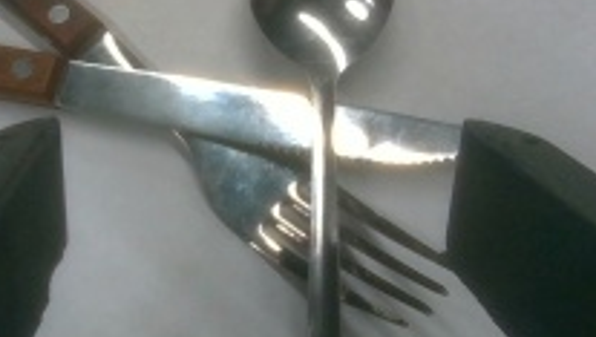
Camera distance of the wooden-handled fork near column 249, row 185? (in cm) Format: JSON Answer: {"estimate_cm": 15.2}
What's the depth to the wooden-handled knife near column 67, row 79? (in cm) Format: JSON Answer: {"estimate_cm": 15.2}
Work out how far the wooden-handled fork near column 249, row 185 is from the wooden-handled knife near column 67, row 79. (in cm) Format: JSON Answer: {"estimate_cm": 5.4}
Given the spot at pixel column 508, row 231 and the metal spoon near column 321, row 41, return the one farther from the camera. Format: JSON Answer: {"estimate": "metal spoon near column 321, row 41"}
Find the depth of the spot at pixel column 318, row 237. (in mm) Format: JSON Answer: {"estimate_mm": 146}
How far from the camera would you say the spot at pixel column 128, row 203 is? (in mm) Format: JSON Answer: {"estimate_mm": 152}
